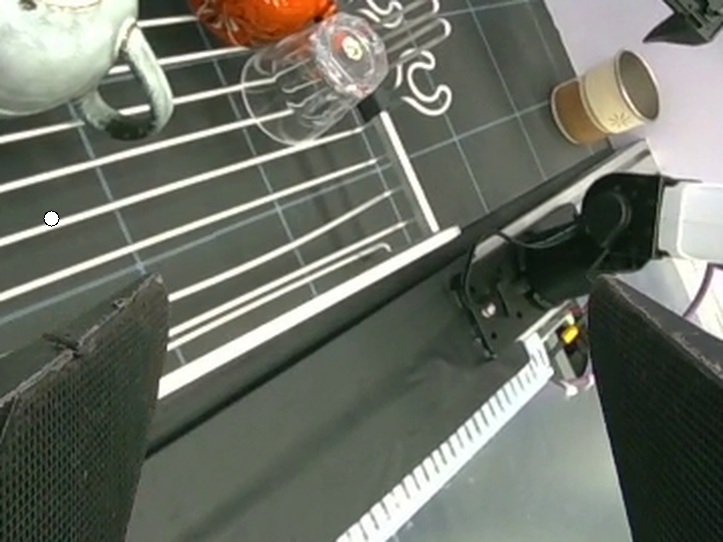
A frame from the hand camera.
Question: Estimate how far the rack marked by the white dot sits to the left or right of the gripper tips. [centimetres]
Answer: I'd say 17.7cm to the left.

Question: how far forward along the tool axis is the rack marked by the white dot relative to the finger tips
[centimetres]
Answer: 18.0cm from the fingertips.

